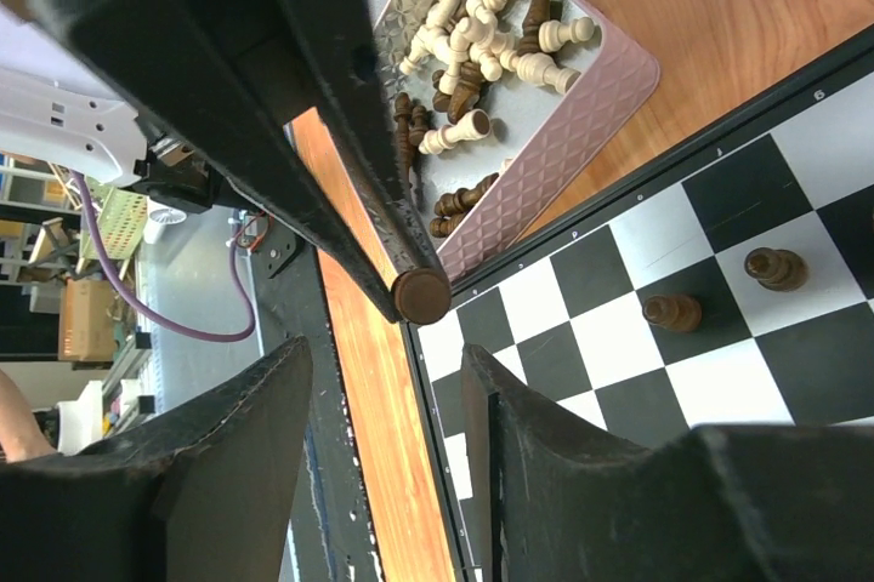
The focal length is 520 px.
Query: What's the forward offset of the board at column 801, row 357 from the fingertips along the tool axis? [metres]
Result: 0.018 metres
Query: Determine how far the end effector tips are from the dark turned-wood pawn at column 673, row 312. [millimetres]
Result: 119 millimetres
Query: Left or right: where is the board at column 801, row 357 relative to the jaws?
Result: right
